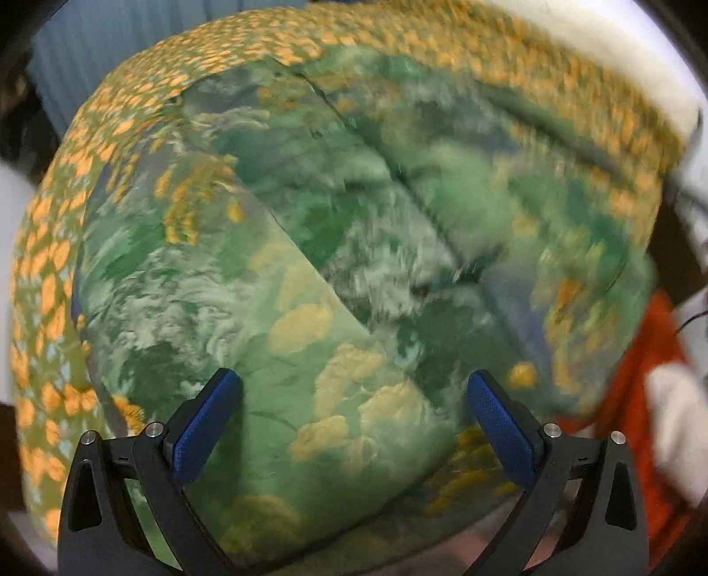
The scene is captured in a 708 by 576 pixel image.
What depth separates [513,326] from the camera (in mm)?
153

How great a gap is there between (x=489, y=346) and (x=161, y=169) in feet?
0.933

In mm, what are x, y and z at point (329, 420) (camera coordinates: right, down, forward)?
(-10, 58, 116)

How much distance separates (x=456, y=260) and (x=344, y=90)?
29.3 centimetres

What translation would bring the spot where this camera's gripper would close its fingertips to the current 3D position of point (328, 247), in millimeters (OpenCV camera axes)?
(-14, -65, 45)

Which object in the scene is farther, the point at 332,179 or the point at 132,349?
the point at 332,179

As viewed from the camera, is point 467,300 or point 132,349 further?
point 467,300

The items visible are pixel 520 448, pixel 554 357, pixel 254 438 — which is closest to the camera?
pixel 520 448

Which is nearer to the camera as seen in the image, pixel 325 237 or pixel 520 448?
pixel 520 448

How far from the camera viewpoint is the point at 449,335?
14.8cm

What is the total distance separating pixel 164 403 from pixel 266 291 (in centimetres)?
8.4

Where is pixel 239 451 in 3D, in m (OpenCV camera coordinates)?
(-0.054, 0.076, 0.107)

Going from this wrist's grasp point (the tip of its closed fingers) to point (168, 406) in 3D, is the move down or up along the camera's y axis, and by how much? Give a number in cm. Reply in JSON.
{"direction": "down", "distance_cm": 2.4}

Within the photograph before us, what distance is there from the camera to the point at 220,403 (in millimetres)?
94

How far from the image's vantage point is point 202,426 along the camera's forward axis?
78 mm

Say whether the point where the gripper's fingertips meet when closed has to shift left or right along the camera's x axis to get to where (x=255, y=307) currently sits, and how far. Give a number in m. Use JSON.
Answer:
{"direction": "left", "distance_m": 0.049}

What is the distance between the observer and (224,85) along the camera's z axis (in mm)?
290

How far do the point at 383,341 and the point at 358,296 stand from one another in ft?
0.102

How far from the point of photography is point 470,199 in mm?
198

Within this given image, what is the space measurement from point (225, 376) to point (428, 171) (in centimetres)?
21.9

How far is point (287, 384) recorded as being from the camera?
0.120 meters

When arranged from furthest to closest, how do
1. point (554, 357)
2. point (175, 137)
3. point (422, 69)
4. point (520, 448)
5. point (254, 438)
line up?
point (422, 69) > point (175, 137) > point (554, 357) > point (254, 438) > point (520, 448)

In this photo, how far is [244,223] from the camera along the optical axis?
0.160 meters

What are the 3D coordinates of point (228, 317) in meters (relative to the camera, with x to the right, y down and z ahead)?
(-0.064, 0.013, 0.132)

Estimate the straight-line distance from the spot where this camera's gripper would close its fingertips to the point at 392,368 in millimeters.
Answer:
21

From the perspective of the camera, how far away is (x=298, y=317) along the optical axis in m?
0.136

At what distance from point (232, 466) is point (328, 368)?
7.0 centimetres
